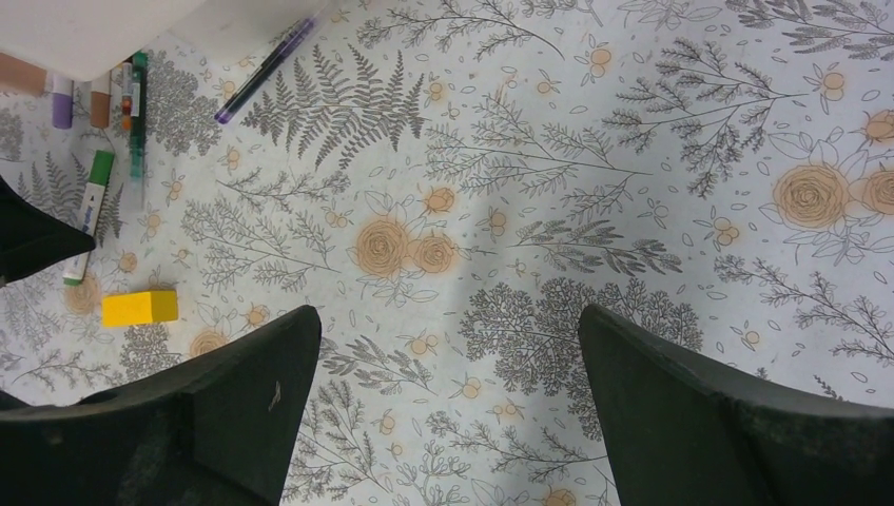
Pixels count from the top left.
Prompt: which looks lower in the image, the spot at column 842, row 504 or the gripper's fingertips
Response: The spot at column 842, row 504.

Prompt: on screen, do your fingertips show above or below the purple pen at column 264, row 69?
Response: Below.

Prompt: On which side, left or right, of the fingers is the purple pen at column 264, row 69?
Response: Left!

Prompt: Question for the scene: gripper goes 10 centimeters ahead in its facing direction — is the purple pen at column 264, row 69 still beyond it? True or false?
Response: True.

